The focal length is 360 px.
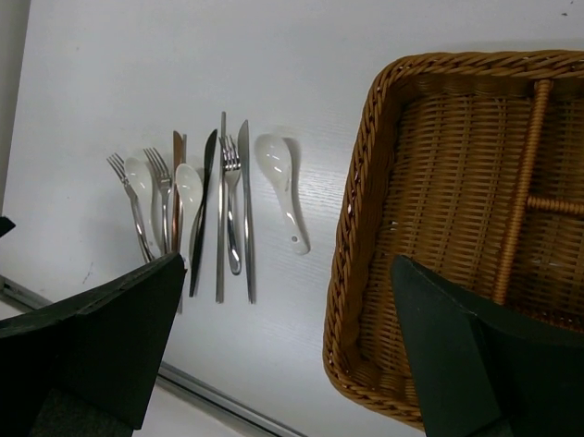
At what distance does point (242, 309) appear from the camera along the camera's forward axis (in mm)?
430

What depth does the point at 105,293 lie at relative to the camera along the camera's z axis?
9.9cm

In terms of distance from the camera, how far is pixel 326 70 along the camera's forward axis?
0.385 metres

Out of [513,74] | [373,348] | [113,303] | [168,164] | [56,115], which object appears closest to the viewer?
[113,303]

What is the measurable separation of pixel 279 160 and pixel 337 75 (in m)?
0.108

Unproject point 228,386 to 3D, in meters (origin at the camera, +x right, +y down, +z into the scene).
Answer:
(-0.077, 0.203, 0.438)

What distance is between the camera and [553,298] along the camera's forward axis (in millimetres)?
284

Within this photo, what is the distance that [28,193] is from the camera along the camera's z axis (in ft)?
2.092

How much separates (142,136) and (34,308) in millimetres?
367

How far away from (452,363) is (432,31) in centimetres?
33.9

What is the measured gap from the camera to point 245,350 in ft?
1.402

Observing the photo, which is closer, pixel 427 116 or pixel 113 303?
pixel 113 303

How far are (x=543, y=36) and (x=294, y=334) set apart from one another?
1.195 feet

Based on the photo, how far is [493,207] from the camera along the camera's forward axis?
1.003 feet

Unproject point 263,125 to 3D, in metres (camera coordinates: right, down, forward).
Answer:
(-0.033, -0.108, 0.419)

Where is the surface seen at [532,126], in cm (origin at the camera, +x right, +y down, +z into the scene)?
(16.8, -6.5, 24.7)

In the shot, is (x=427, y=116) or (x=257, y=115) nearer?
(x=427, y=116)

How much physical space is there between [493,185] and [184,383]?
0.427 metres

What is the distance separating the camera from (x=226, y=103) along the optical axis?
0.444m

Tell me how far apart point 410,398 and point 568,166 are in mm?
228

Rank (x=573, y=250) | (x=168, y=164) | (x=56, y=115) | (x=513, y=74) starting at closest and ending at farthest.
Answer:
(x=513, y=74) → (x=573, y=250) → (x=168, y=164) → (x=56, y=115)

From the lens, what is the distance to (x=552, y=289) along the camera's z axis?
0.285m

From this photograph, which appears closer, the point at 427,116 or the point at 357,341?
the point at 427,116
